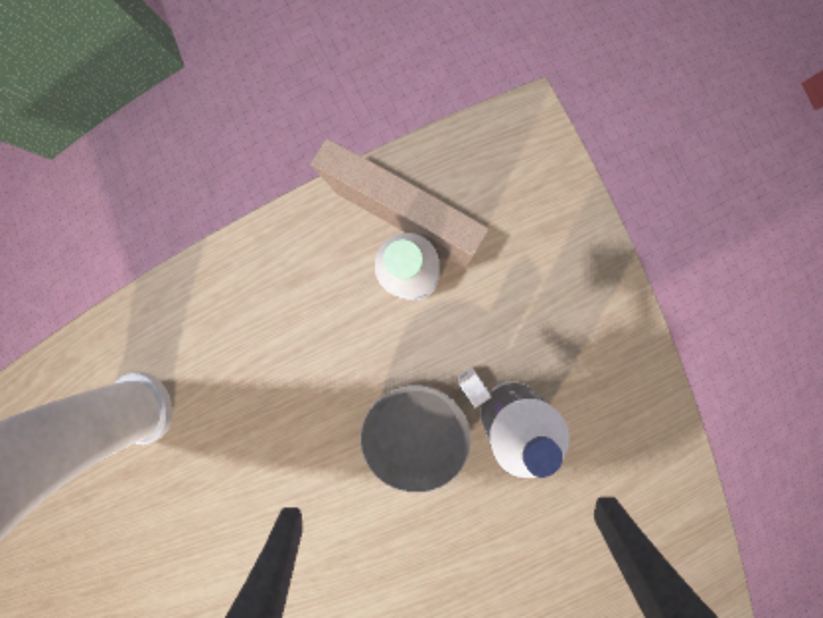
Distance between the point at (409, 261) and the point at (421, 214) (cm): 6.3
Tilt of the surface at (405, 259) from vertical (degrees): 90
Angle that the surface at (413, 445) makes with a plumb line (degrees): 90
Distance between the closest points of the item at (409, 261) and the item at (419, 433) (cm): 8.8
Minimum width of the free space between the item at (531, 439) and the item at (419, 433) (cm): 1.5
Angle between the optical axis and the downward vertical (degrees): 3
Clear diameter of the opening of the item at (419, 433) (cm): 11.3
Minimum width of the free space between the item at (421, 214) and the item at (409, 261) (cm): 0.6
